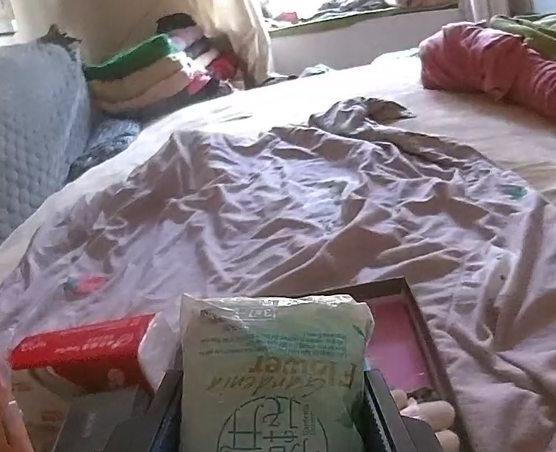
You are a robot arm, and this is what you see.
green tissue pack position in the image:
272,435
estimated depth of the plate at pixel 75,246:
Not in view.
